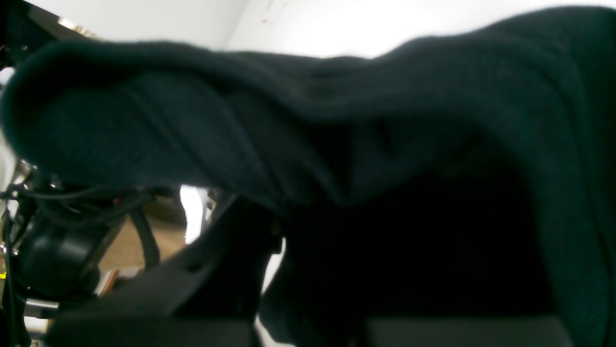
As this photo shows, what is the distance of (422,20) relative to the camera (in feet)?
0.85

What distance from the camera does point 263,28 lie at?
531mm

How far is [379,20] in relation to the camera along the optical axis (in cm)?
30.2

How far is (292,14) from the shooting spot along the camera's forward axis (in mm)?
463

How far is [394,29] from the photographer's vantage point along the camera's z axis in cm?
28.2

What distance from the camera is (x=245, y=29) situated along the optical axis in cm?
60.7

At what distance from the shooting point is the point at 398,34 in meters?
0.28
